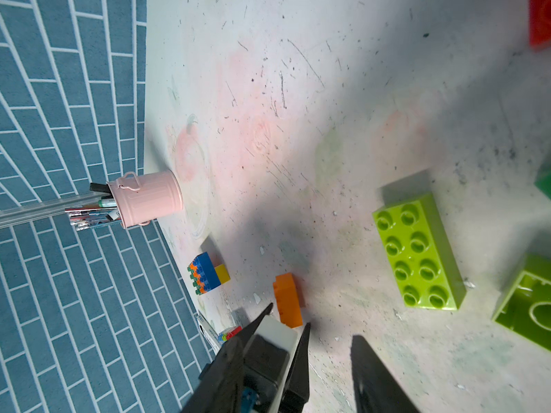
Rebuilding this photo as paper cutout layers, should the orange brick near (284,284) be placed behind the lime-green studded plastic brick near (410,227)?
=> yes
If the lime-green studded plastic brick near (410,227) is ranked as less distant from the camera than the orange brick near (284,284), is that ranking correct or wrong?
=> correct
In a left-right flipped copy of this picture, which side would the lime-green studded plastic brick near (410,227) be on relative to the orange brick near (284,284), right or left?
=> left
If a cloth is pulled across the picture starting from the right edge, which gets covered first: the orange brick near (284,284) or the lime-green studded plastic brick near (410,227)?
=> the lime-green studded plastic brick
